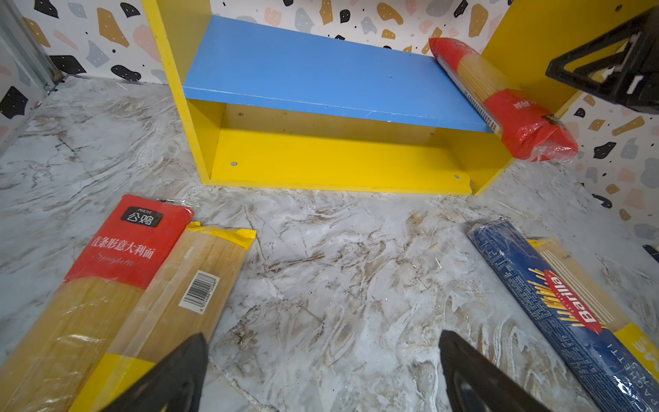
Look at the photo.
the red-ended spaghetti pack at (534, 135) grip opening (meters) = 0.066
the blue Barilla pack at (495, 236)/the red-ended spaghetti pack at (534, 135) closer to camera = red-ended spaghetti pack
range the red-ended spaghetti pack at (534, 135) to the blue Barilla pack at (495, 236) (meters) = 0.146
